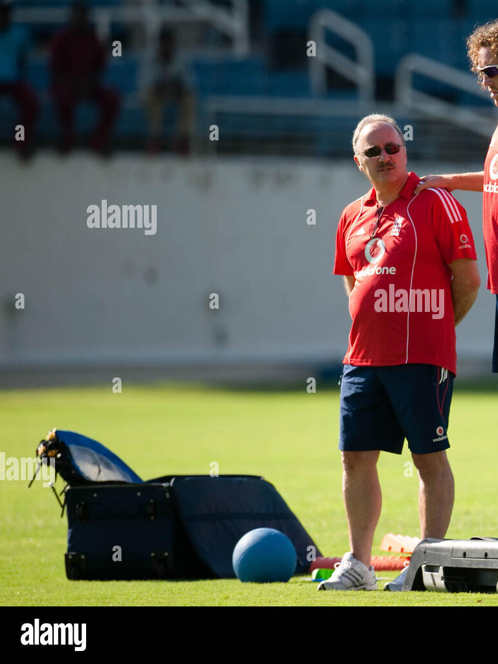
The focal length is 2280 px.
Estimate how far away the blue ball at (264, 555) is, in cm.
1033.6
